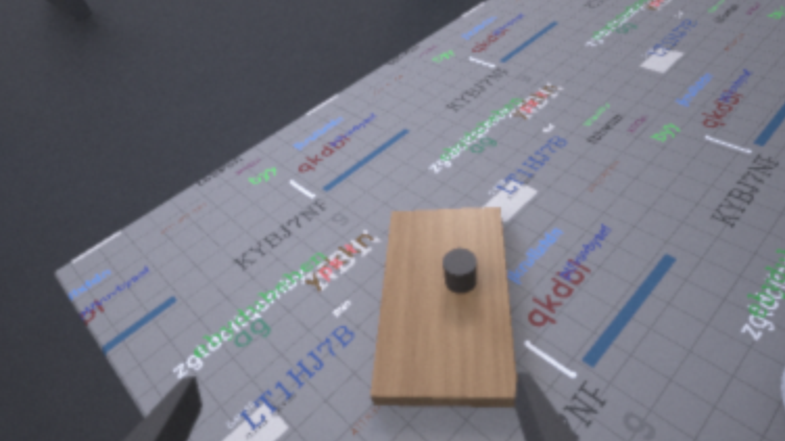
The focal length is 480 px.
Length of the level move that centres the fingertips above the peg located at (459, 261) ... 4.5 inches
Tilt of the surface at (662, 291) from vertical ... 90°
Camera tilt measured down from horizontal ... 45°
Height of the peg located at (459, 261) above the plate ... 0.7 inches
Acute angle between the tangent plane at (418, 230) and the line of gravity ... 90°
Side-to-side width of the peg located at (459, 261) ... 0.7 inches
